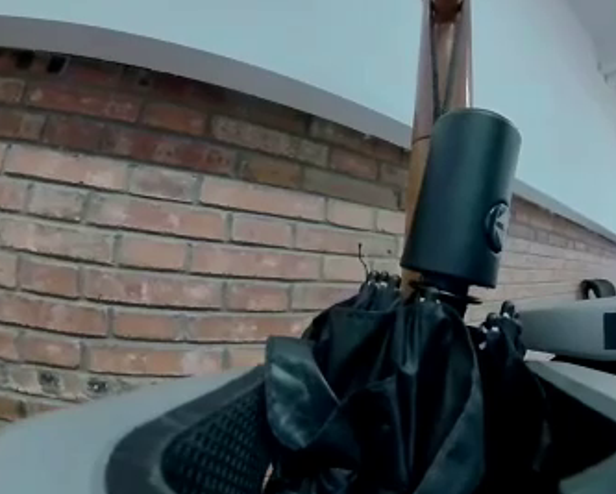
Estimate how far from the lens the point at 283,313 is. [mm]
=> 544 mm
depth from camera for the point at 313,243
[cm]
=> 56.4 cm
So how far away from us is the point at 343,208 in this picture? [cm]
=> 58.6 cm
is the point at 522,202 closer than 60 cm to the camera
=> no
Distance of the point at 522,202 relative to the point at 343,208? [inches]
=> 29.6 in
